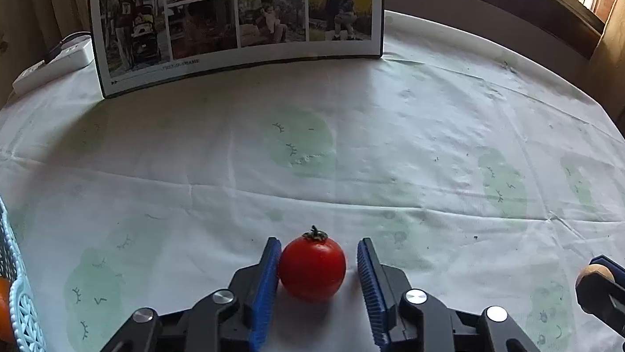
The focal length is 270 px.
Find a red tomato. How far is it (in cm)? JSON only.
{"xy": [311, 267], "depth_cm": 10.3}
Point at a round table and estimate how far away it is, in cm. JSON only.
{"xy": [409, 135], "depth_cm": 19.0}
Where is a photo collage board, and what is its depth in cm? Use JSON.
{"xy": [241, 9], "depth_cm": 20.4}
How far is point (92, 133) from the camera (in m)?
0.17
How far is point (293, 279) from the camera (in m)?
0.10
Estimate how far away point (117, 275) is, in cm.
10.8
